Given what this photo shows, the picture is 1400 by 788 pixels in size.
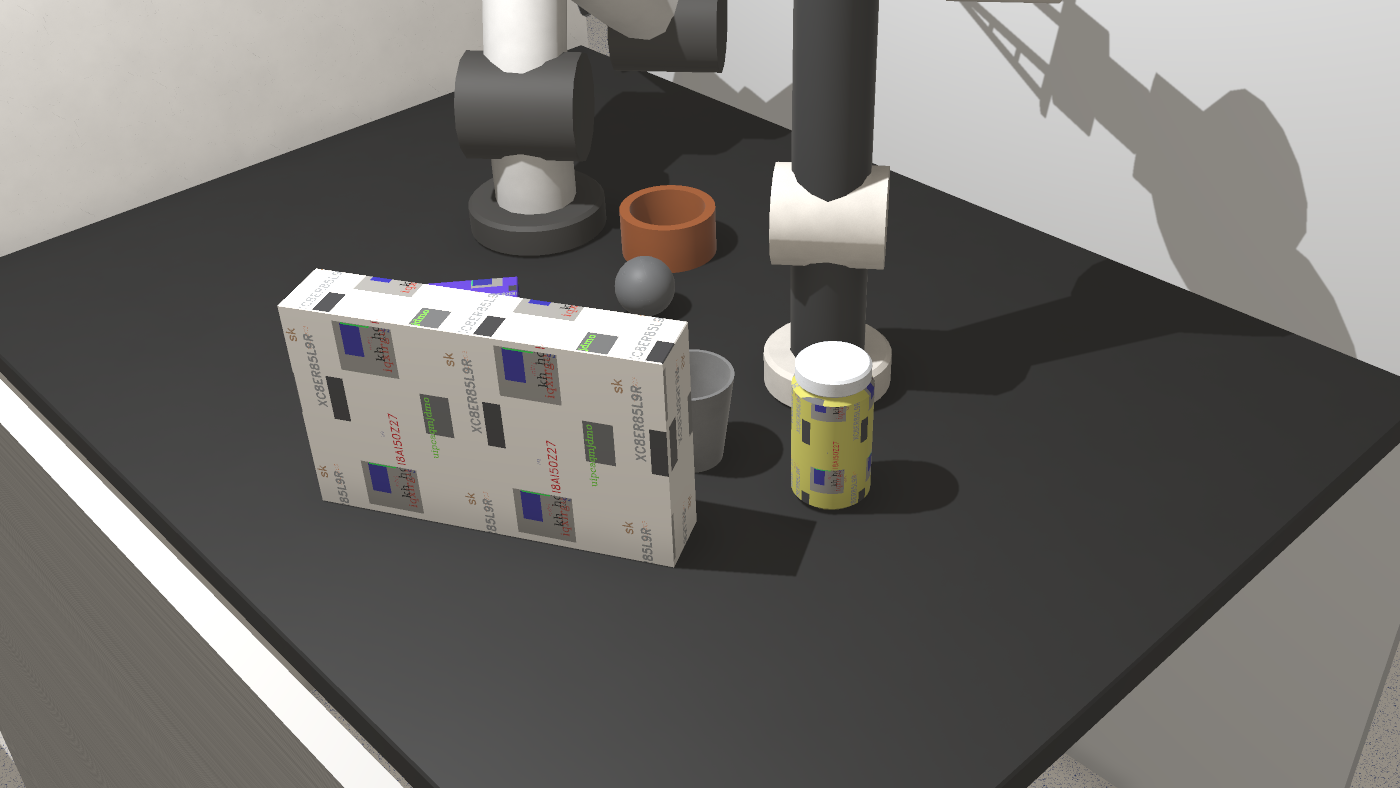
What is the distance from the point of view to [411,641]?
1.030 metres

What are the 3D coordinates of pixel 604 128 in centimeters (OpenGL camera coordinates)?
(-11.3, 31.4, -171.9)

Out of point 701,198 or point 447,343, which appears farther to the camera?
point 701,198

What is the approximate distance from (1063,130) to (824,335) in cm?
46.5

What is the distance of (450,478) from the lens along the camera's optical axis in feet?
3.621

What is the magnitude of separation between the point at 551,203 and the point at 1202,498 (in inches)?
27.44

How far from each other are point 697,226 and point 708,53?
23.5cm

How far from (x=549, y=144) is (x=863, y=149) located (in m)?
0.399

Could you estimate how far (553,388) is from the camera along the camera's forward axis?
1021 mm

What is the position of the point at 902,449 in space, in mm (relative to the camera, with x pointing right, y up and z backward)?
(166, -46, -1194)

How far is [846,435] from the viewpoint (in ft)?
3.563

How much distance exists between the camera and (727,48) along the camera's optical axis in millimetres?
1848

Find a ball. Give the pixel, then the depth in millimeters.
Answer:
(644,286), 1336 millimeters

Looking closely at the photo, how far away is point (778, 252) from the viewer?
116.7 centimetres

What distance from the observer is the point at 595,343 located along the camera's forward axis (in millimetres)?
1002

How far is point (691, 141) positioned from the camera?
1.683 m

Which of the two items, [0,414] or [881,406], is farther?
[881,406]

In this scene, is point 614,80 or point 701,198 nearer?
point 701,198
